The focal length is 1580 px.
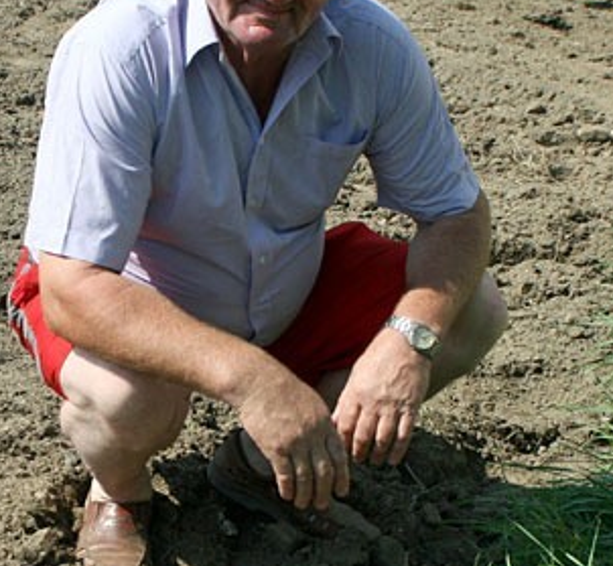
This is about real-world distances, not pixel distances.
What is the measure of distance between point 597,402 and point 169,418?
1.44 m

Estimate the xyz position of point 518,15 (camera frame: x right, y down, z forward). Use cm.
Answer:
(102, -128, 770)

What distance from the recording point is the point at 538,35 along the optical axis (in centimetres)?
739

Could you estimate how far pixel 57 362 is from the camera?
3.39m

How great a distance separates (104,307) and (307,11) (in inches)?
27.9

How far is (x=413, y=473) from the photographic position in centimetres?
393

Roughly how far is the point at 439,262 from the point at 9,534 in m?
1.13

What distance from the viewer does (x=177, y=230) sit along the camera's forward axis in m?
3.34

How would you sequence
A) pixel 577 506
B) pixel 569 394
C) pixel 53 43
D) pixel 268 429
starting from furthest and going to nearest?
pixel 53 43 > pixel 569 394 > pixel 577 506 > pixel 268 429

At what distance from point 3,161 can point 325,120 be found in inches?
101

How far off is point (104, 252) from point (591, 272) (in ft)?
7.59

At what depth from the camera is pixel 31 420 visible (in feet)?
13.0

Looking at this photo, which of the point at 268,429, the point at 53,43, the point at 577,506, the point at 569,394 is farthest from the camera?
the point at 53,43

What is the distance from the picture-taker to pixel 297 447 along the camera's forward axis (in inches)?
117

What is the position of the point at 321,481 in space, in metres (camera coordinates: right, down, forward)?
(0.03, 0.38, 3.02)

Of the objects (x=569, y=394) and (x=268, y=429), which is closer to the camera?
(x=268, y=429)

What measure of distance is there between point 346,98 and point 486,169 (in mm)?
2462

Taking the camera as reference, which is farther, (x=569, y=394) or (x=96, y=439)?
(x=569, y=394)

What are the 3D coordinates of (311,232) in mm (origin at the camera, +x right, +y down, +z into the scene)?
(11, -113, 3544)

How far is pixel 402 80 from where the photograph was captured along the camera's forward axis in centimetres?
342

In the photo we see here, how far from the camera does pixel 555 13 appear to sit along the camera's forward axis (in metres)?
7.73

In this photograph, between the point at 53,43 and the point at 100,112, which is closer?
the point at 100,112

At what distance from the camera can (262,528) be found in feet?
12.1
